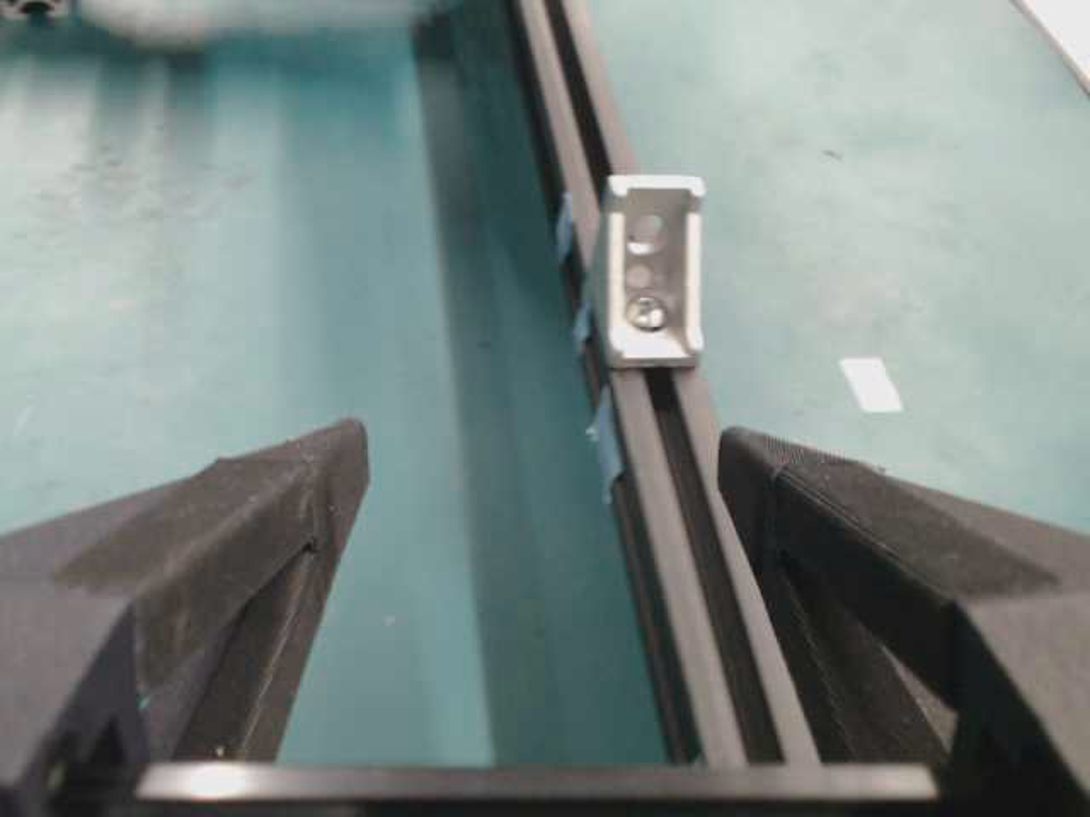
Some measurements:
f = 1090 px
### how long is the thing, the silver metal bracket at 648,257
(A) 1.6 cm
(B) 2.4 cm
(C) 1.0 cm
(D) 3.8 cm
D

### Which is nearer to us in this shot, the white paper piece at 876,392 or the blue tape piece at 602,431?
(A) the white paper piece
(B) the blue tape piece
B

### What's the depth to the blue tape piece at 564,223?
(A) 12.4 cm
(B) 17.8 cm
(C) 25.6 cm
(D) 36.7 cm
C

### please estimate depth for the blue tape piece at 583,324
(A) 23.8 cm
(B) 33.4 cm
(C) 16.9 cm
A

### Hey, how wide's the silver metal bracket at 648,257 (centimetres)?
2.2 cm

